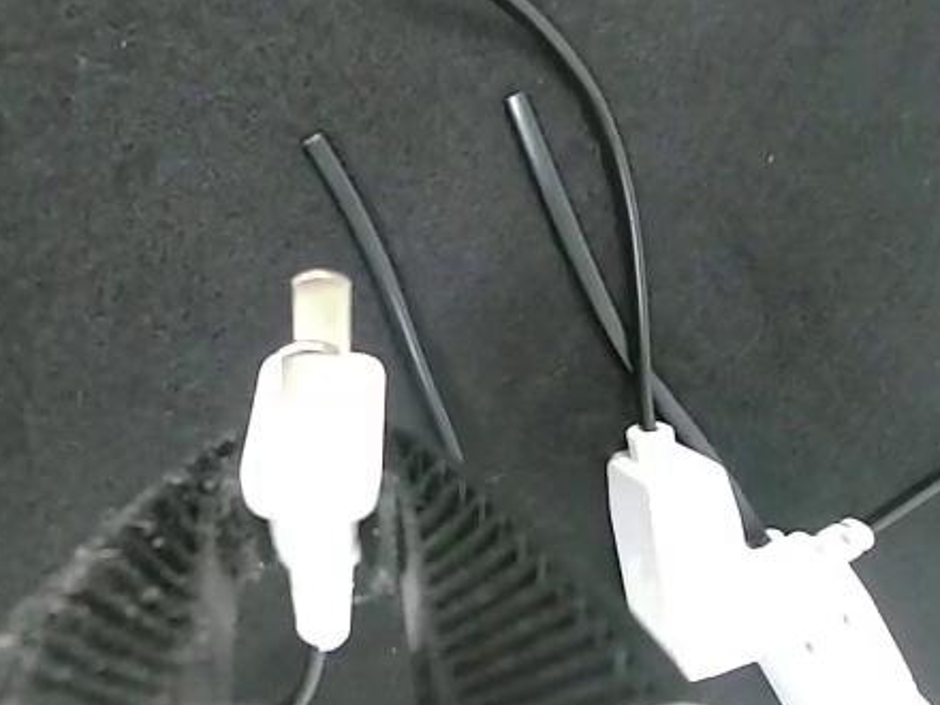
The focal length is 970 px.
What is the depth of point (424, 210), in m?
0.208
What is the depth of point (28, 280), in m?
0.191
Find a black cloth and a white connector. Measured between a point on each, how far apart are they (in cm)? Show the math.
Black cloth: at (30, 63), depth ≈ 18.3 cm
White connector: at (787, 607), depth ≈ 23.1 cm
Offset in the image plane ≈ 19.9 cm
Depth offset = 23.1 - 18.3 = 4.8 cm
Distance = √(offset in the image plane² + depth offset²) = √(19.9² + 4.8²) = 20.5 cm
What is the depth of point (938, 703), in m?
0.279
